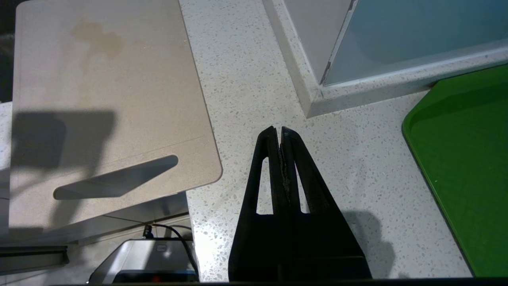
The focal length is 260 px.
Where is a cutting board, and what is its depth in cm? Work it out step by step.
Pixel: (107, 99)
Endpoints: (12, 117), (208, 117)
Span in pixels = 208 - 12 = 196 px
Real span: about 27.0 cm
Depth = focal length * real span / span in pixels = 260 * 27.0 / 196 = 35.8 cm
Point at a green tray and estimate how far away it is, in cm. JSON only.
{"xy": [464, 167], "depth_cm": 30.8}
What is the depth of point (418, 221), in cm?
29.0
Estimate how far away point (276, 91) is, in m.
0.353
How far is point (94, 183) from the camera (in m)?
0.319
